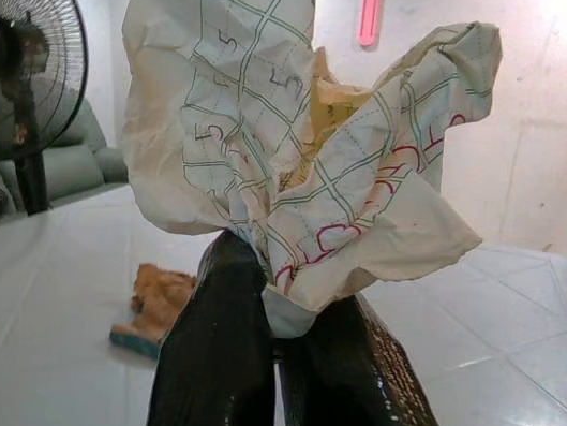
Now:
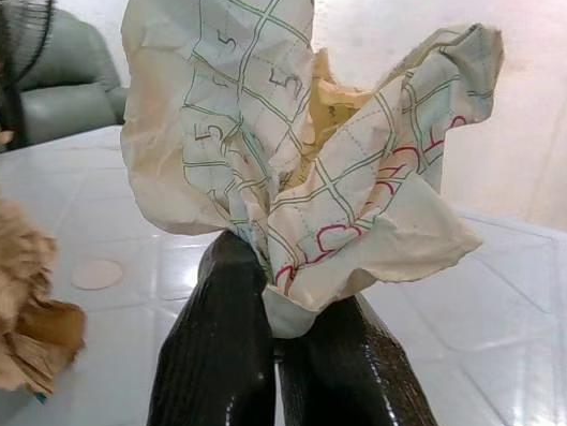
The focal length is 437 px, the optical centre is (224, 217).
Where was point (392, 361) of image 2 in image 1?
on the gripper
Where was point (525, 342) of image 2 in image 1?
[546, 339]
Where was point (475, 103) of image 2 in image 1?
on the gripper
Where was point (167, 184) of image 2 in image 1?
moved
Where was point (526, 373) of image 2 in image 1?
[555, 361]
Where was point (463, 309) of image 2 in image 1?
[490, 317]
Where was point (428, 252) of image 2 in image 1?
on the gripper
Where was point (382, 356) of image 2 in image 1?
on the gripper
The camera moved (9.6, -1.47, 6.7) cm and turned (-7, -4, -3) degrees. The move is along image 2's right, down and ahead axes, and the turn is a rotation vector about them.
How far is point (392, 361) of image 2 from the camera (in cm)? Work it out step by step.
Same point in image 1: it moves with the camera, so can't triangulate
Depth by eye ≈ 6.1 cm
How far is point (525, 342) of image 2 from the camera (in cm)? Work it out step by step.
Same point in image 1: (546, 339)
Lens distortion: small
With the camera's turn undone = (546, 339) rotated by (7, 4, 3) degrees = (579, 306)
Disparity in x = 579 - 525 = 54 px
Pixels from centre = 579 - 224 = 355 px
Depth = (focal length * move right - pixels from centre * move ahead) / disparity = (437 * 9.6 - 355 * 6.7) / 54 = (4195.2 - 2378.5) / 54 = 1816.7 / 54 = 33.6 cm
